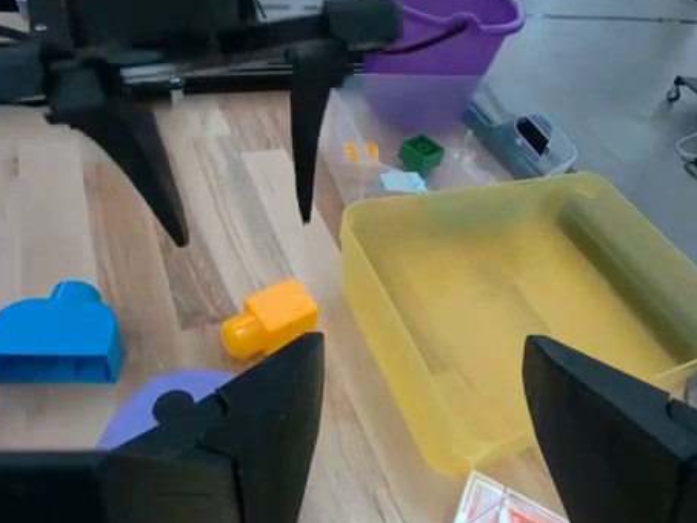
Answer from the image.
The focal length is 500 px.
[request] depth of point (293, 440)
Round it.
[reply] 0.08m
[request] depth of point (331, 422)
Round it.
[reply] 0.31m
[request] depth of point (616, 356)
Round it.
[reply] 0.38m
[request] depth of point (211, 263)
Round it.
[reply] 0.38m
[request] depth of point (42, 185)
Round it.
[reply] 0.40m
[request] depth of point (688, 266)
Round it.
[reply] 0.37m
